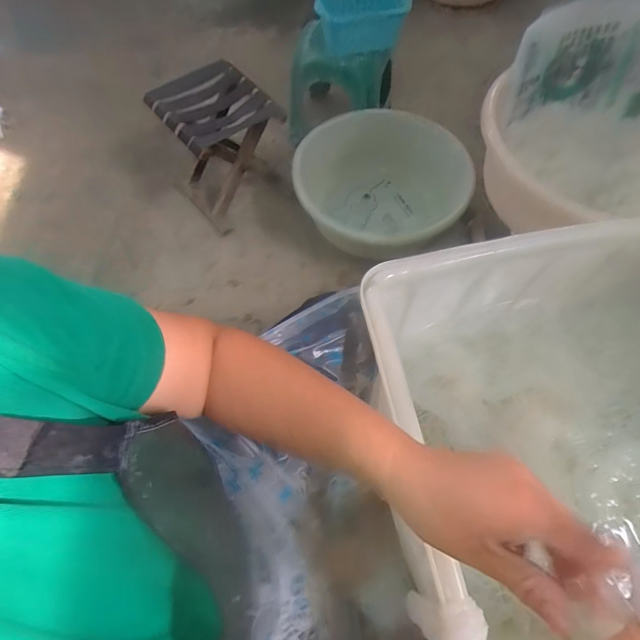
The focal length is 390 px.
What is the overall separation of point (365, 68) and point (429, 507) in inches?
49.45

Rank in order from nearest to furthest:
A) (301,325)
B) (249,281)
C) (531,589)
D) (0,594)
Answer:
(0,594) < (531,589) < (301,325) < (249,281)

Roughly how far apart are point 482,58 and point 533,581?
165.5cm

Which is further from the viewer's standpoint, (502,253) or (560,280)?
(560,280)

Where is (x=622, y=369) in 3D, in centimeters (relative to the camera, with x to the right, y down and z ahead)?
(51.7, 8.5, 66.4)

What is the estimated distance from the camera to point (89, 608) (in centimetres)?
17.9

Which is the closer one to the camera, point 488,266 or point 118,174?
point 488,266

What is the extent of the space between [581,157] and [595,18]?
0.261 m

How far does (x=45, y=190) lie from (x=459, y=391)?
1.687 m

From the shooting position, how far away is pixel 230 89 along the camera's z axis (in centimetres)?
107.8

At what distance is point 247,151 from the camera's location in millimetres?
1045

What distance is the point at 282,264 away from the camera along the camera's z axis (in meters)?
1.122

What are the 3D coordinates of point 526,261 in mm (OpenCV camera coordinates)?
(307, -87, 578)

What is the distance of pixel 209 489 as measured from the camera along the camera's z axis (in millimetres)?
296

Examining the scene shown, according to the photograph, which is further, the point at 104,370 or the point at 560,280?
the point at 560,280

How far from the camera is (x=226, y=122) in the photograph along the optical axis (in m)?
1.004

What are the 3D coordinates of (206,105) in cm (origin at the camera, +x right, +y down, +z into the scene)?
(-31.4, -59.3, 107.6)

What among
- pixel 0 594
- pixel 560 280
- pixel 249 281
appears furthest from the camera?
pixel 249 281

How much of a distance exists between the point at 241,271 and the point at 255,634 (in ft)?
2.905

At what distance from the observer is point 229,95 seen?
1067 millimetres

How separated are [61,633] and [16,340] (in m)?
0.130

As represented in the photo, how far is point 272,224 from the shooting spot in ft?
4.312

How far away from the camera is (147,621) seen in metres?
0.207
